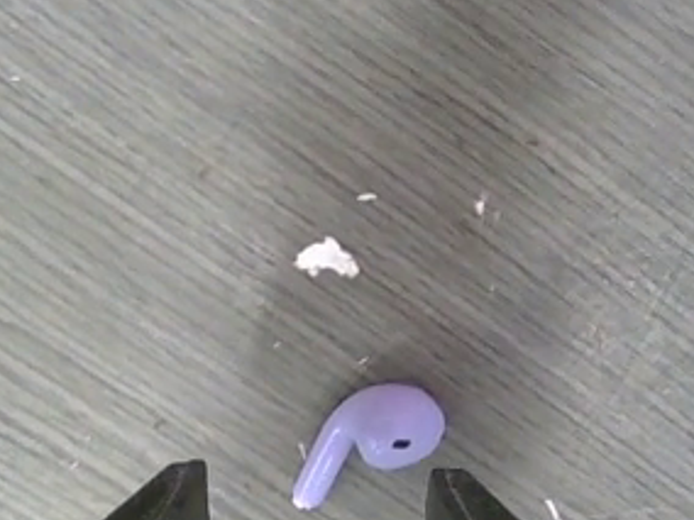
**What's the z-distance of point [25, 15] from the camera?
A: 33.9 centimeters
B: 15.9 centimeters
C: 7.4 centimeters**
B: 15.9 centimeters

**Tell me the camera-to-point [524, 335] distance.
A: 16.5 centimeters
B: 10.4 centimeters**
A: 16.5 centimeters

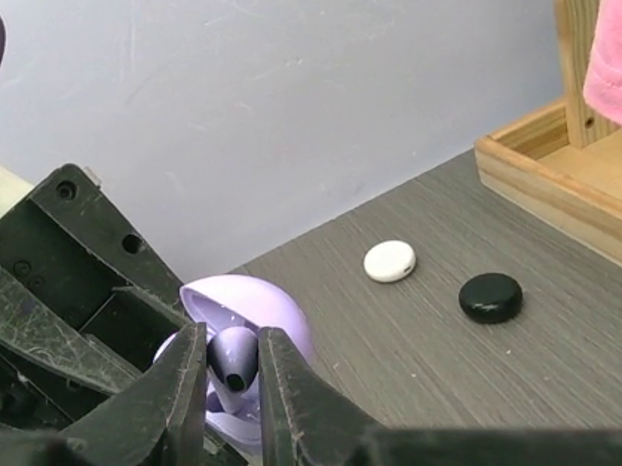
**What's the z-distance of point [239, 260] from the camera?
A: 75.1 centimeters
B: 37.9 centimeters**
A: 75.1 centimeters

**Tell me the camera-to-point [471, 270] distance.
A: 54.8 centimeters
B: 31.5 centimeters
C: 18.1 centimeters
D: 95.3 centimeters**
A: 54.8 centimeters

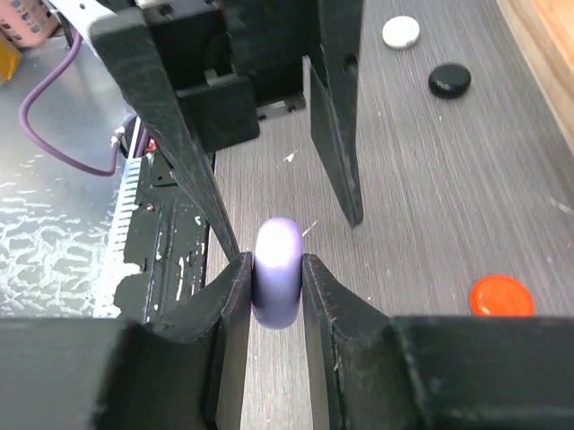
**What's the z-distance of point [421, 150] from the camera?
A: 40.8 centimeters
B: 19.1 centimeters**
A: 40.8 centimeters

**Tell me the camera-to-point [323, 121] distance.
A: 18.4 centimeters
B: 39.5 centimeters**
A: 18.4 centimeters

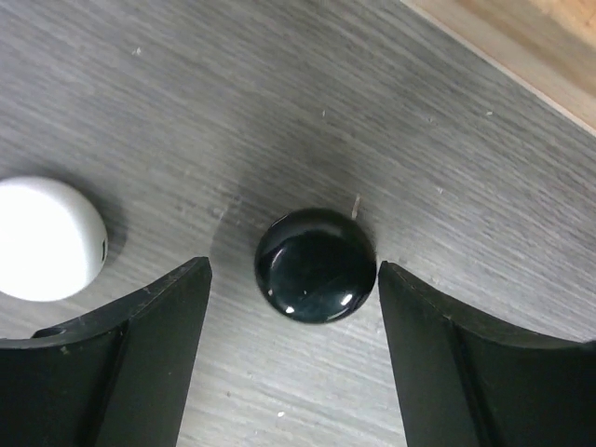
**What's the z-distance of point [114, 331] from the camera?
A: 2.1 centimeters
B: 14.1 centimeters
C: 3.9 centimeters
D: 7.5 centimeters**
D: 7.5 centimeters

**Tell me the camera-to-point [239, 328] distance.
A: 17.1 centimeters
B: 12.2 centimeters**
A: 17.1 centimeters

